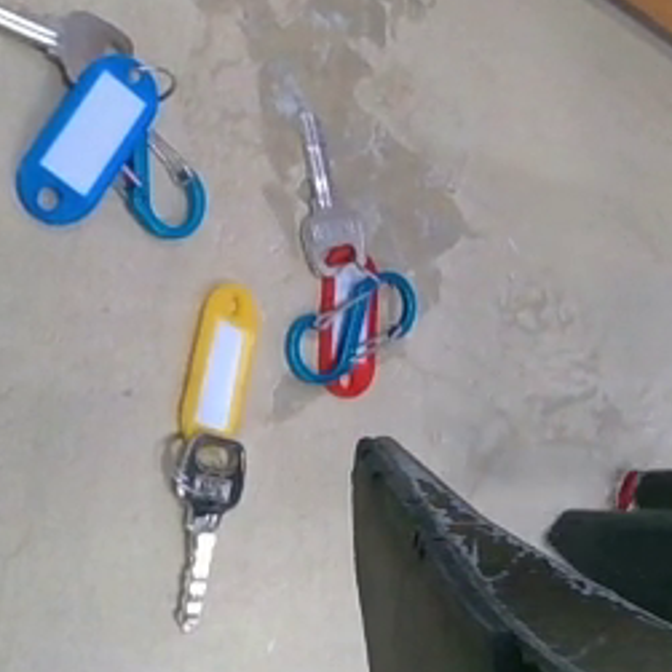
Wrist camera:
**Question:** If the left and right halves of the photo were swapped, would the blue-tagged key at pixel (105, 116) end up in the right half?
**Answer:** Yes

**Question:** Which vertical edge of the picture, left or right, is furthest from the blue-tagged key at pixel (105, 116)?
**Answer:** Right

